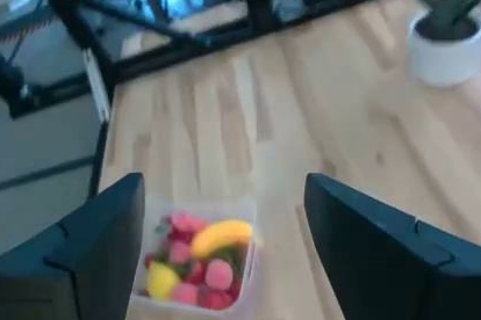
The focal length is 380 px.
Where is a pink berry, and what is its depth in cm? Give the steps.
Location: (220, 275)
Edge pixels: (216, 289), (223, 261)
Apparent size = √((223 − 216)² + (289 − 261)²) = 29 px
Real size ≈ 3.2 cm
Depth = focal length × real size ÷ apparent size = 380 × 3.2 ÷ 29 = 41.9 cm
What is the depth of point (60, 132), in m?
2.301
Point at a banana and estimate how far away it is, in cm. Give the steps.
Location: (228, 232)
Edge pixels: (190, 247), (250, 226)
Apparent size = √((250 − 190)² + (247 − 226)²) = 64 px
Real size ≈ 8.2 cm
Depth = focal length × real size ÷ apparent size = 380 × 8.2 ÷ 64 = 48.7 cm
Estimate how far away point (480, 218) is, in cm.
42.3
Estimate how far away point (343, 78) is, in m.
0.640
